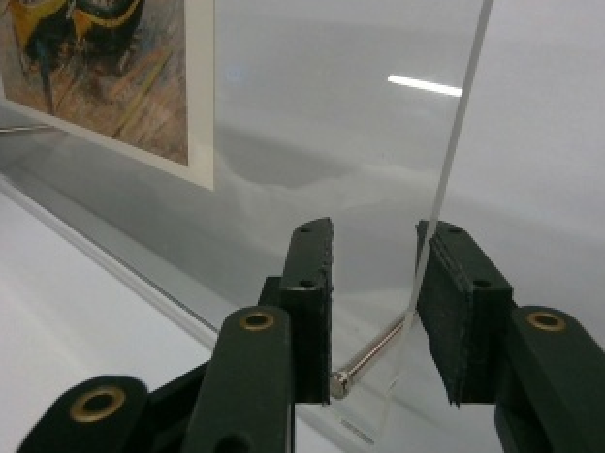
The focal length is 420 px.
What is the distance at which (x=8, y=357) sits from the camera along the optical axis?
210mm

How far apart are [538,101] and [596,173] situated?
0.054m

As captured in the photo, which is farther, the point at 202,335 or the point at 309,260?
the point at 202,335

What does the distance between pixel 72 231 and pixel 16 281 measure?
3.8 centimetres

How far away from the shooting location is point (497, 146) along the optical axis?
0.195m

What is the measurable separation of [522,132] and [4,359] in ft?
0.881

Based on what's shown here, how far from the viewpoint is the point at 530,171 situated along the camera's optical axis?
18.1 centimetres

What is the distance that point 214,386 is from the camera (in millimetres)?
57

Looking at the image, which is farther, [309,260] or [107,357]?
[107,357]

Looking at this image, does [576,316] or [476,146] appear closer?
[576,316]

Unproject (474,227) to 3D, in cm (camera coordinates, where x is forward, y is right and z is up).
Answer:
(17.2, 7.3, 0.0)

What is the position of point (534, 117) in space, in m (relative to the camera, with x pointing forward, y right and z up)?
(0.199, 0.115, 0.055)

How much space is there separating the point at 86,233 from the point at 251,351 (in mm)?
230

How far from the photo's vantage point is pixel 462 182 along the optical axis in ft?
0.618

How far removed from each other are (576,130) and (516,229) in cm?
6.6

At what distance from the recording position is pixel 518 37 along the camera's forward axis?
241 millimetres

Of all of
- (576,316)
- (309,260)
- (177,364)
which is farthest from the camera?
(177,364)

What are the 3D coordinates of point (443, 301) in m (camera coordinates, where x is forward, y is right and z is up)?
(0.083, 0.029, -0.015)

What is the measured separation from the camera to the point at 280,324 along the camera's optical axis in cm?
7.1

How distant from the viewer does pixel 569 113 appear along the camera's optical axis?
7.65 inches

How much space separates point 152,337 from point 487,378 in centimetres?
15.7

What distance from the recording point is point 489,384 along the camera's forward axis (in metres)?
0.075

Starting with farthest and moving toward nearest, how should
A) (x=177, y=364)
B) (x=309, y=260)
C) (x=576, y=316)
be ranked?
1. (x=177, y=364)
2. (x=576, y=316)
3. (x=309, y=260)
